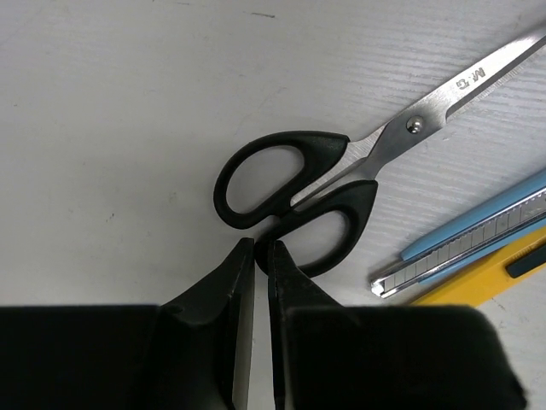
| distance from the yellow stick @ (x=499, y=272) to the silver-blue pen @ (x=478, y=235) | 1.7 centimetres |
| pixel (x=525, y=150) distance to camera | 12.9 centimetres |
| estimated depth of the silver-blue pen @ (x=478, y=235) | 13.6 centimetres |
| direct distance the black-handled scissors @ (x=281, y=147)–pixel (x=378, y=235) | 5.6 centimetres |
